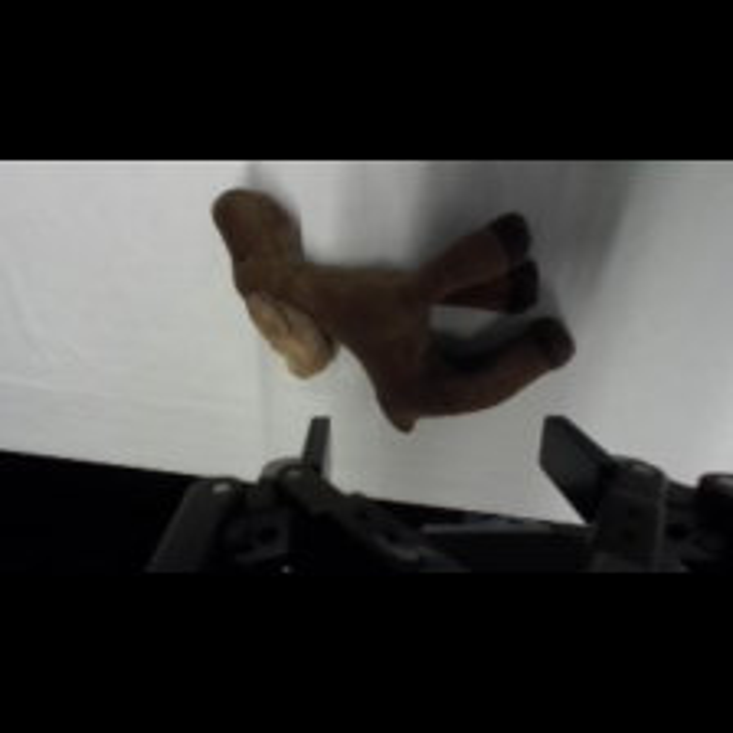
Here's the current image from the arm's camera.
### Locate a deer and estimate the distance from the camera (centimetres).
(384,335), 23.2 cm

### Locate the white desk with one point.
(116,328)

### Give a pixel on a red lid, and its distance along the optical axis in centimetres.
The camera can't see the red lid from here.

